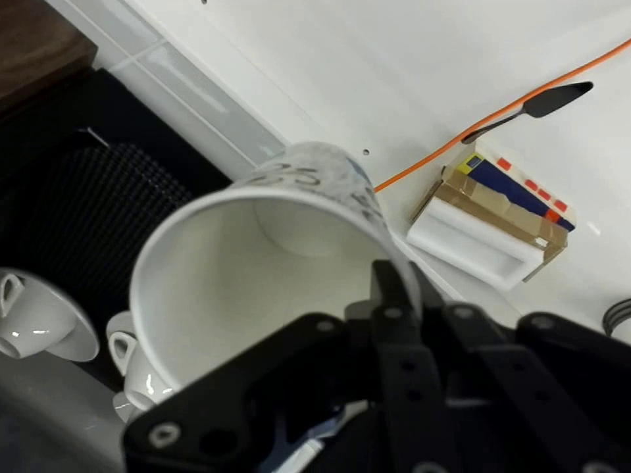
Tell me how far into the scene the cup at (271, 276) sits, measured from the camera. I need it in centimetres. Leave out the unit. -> 24.3
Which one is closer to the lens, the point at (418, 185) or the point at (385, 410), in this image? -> point at (385, 410)
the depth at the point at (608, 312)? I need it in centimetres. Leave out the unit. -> 106.0
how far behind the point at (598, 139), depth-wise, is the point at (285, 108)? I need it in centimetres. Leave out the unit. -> 14.3
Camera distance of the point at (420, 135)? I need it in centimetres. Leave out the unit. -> 94.1
